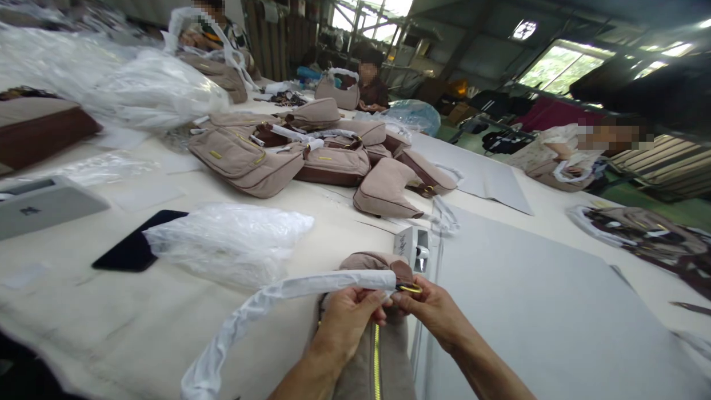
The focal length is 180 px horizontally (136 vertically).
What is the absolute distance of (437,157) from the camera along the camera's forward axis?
3.667 ft

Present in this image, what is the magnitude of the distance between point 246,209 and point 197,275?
19.8cm

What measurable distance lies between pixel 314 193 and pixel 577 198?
1.729 metres

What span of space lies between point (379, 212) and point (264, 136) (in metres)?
0.572

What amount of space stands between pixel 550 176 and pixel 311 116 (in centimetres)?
165.9

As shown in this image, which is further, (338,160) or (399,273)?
(338,160)

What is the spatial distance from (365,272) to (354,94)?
1.534 metres

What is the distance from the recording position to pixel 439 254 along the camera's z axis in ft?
1.836

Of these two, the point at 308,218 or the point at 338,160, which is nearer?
the point at 308,218

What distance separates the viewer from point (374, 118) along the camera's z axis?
1.206 m

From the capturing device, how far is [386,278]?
0.219m

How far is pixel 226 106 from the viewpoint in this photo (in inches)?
31.80

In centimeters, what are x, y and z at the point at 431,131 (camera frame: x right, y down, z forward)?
(129.0, -153.7, 297.5)

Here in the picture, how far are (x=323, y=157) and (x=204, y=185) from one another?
37.6 cm

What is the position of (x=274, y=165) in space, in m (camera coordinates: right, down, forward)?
(-0.221, -0.126, 0.485)

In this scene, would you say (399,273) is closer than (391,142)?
Yes

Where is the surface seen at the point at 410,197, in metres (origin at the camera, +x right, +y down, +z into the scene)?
(0.228, -0.015, 0.741)

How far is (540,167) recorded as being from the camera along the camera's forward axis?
130.4cm

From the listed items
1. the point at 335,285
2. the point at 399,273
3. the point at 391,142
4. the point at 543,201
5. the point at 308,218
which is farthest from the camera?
the point at 543,201

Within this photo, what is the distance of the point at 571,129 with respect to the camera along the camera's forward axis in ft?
3.823

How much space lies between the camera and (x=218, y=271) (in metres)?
0.374

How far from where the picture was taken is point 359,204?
57.4 centimetres

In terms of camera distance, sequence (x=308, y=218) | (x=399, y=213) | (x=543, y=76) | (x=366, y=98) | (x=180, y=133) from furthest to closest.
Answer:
(x=543, y=76), (x=366, y=98), (x=180, y=133), (x=399, y=213), (x=308, y=218)
